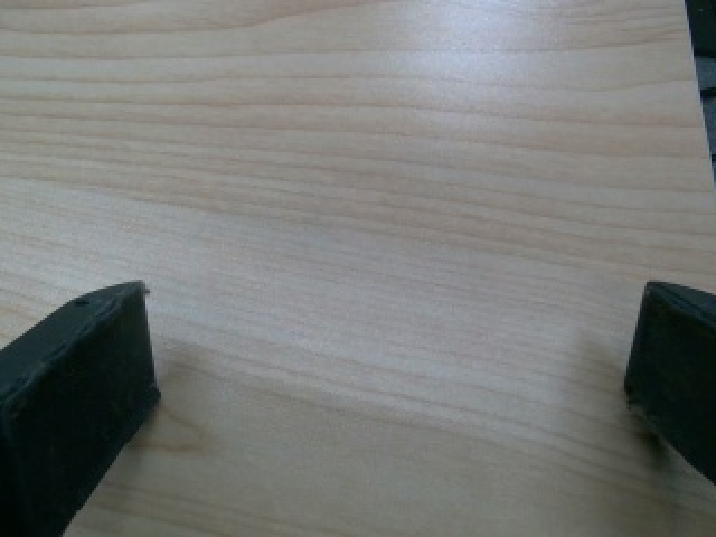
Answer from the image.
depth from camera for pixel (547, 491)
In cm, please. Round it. Around 10 cm.
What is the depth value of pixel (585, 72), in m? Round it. Looks like 0.15 m.
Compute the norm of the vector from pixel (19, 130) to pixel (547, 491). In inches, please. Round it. Somewhere around 7 in.
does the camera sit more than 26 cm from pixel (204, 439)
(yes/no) no
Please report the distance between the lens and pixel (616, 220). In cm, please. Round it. I'd estimate 13 cm.
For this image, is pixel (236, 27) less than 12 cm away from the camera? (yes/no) no
